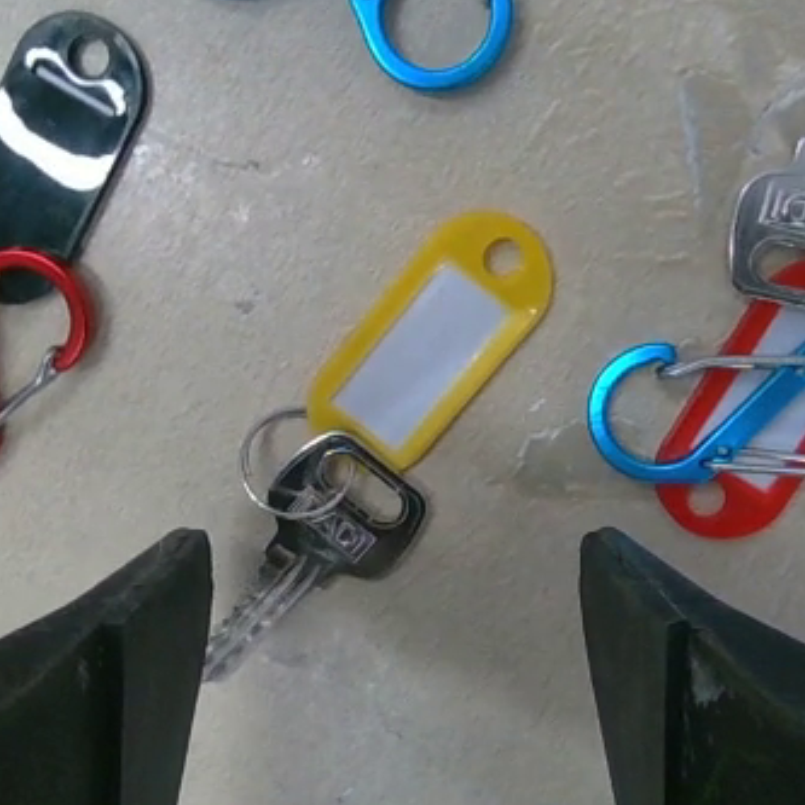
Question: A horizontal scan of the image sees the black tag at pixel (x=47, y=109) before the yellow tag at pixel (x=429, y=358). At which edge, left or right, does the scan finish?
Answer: Right.

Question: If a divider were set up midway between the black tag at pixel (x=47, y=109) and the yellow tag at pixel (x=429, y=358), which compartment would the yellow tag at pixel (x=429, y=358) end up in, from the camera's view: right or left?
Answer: Right.

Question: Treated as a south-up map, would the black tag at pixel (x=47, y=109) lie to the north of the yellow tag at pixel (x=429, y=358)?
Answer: No.

